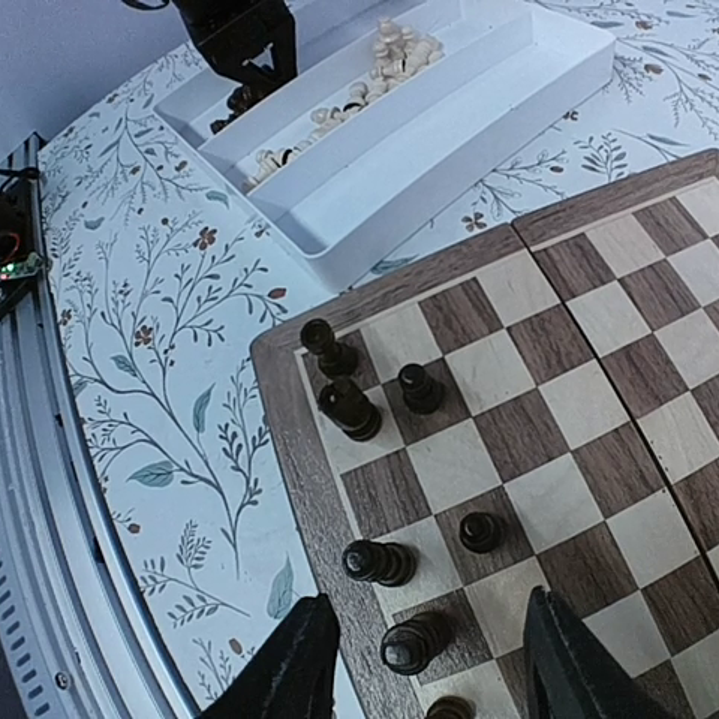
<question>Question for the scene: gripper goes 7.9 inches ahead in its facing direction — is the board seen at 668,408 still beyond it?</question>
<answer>No</answer>
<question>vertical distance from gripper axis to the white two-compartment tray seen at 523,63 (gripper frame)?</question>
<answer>Just 5.6 inches up.</answer>
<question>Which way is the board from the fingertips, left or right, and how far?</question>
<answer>Estimate: 4.0 inches to the right.</answer>
